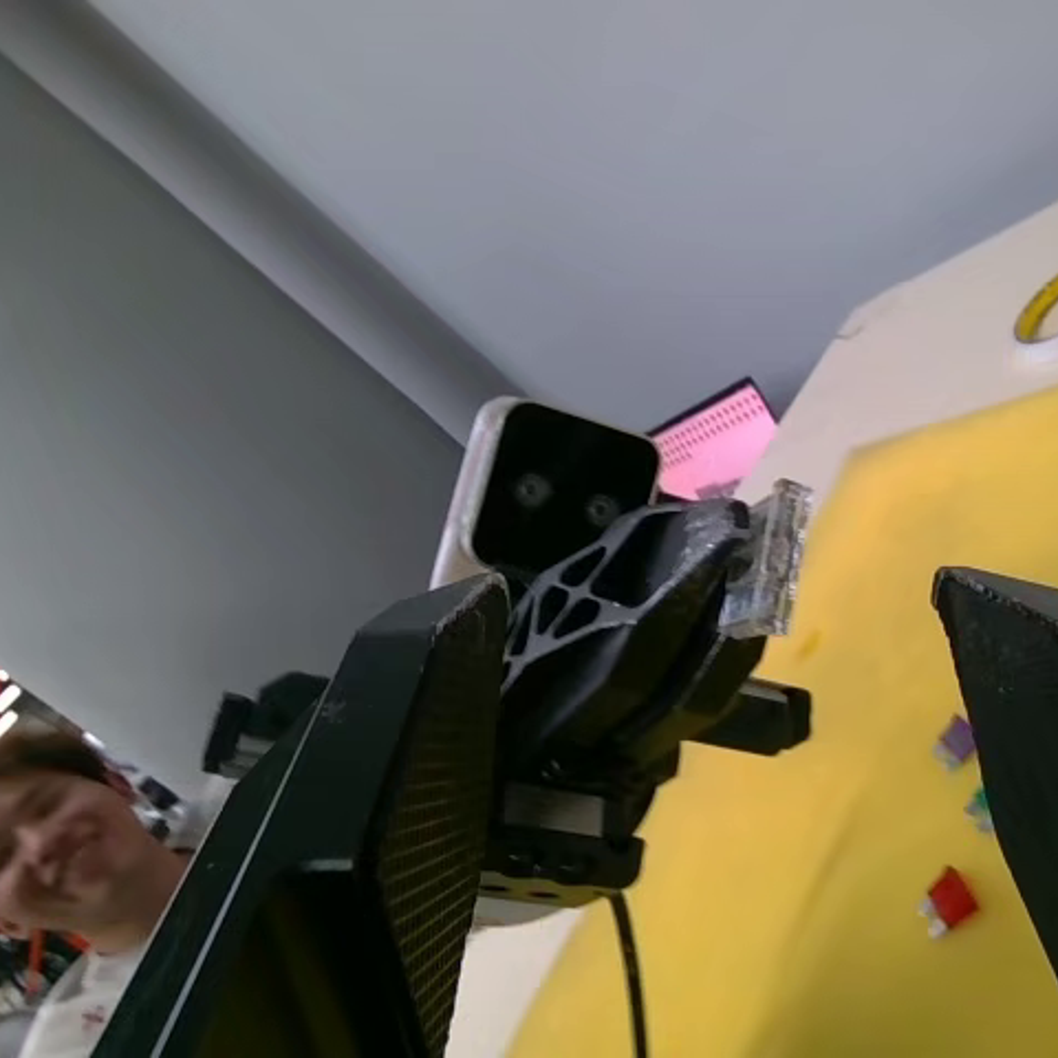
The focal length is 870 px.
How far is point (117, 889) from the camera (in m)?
0.878
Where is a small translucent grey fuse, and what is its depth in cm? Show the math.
Pixel: (772, 563)
Endpoints: (751, 635), (789, 481)
Span in pixels = √((789 − 751)² + (635 − 481)²) = 159 px
Real span ≈ 2.0 cm
Depth = focal length × real span / span in pixels = 870 × 2.0 / 159 = 10.9 cm
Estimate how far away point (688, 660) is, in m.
0.120
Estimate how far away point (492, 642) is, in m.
0.095
